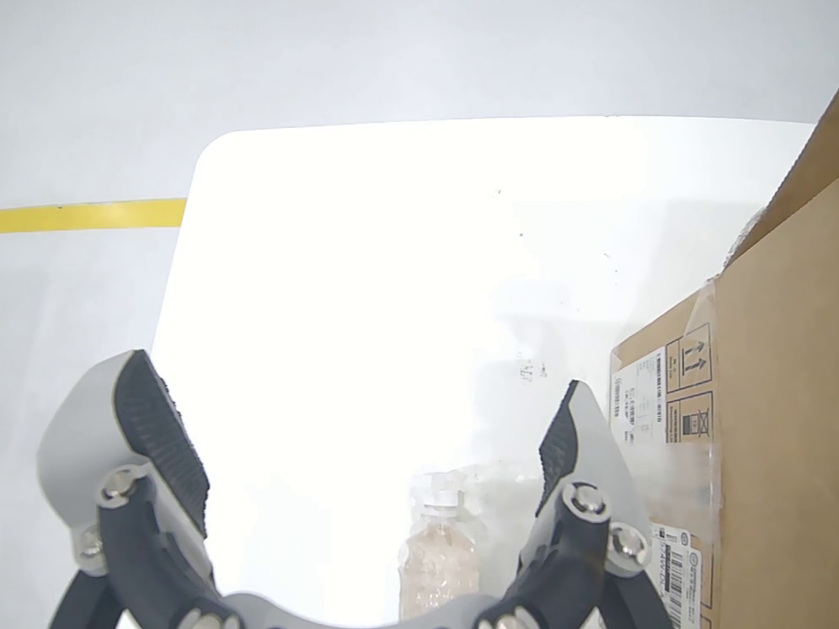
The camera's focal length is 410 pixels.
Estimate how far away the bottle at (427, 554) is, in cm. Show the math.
Real span ≈ 6.2 cm
Edges: (401, 554), (477, 554)
Span in pixels = 477 − 401 = 76 px
Depth = focal length × real span ÷ span in pixels = 410 × 6.2 ÷ 76 = 33.4 cm
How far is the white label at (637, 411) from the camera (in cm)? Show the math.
Real span ≈ 5.6 cm
Edges: (637, 361), (638, 443)
Span in pixels = √((638 − 637)² + (443 − 361)²) = 82 px
Depth = focal length × real span ÷ span in pixels = 410 × 5.6 ÷ 82 = 28.0 cm
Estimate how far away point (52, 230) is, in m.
1.351
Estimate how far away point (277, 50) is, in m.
1.365
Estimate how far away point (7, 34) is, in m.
1.713
